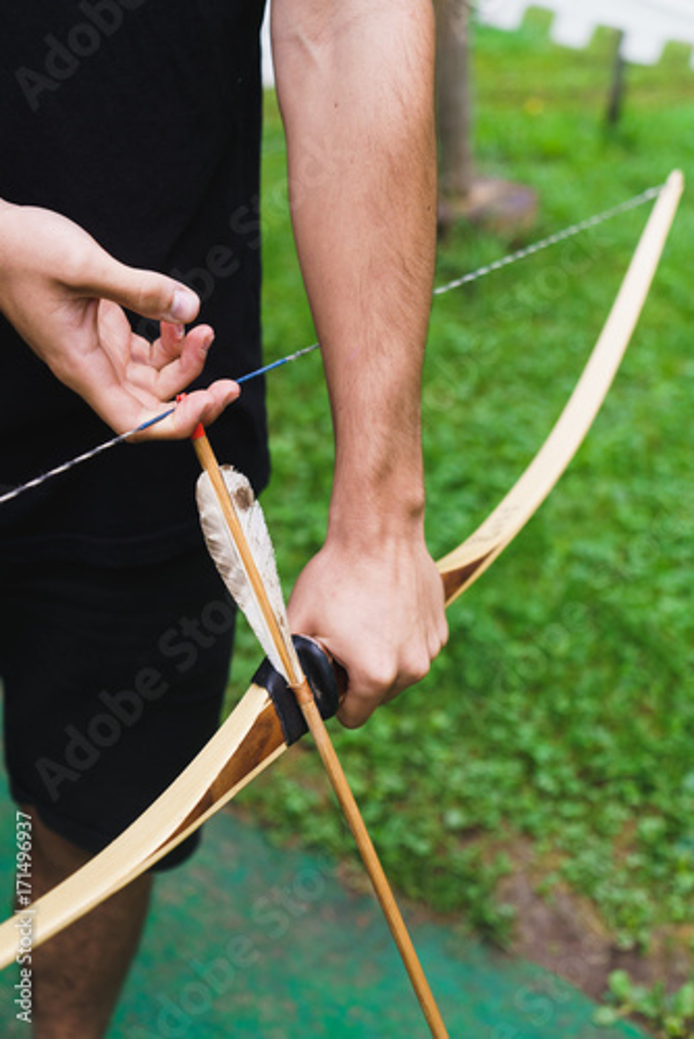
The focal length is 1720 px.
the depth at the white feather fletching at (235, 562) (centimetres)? 89.5 cm.
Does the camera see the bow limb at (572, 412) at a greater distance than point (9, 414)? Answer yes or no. Yes.
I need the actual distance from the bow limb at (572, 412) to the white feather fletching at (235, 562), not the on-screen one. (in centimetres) 42.5 cm.
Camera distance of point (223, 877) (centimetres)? 153.8 cm.
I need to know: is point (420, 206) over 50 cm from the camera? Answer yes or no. Yes.
